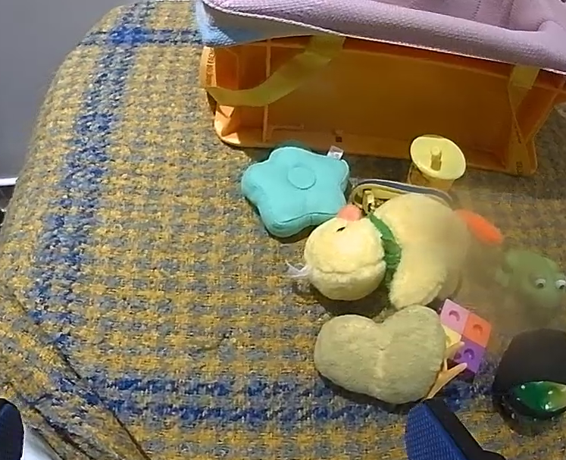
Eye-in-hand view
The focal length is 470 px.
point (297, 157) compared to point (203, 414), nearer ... Point (203, 414).
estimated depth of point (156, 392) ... 0.259 m.
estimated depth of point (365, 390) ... 0.254 m.
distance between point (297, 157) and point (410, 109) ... 0.093 m.
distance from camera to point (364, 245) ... 0.264 m.
